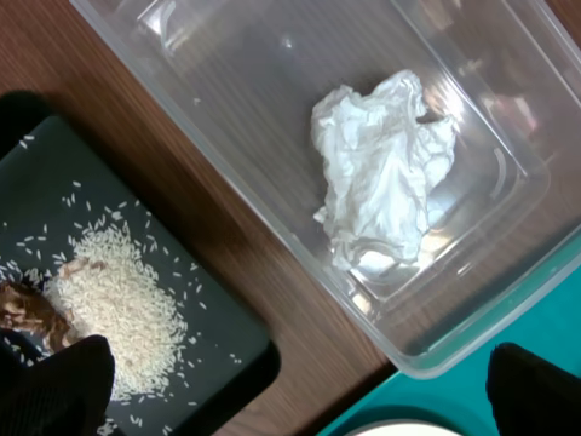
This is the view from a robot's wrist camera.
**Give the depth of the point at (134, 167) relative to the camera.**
309 millimeters.

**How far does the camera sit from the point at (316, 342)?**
326 millimeters.

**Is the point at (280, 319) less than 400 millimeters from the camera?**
Yes.

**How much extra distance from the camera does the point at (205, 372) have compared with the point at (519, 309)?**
107 millimeters.

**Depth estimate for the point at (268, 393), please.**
329 millimeters.

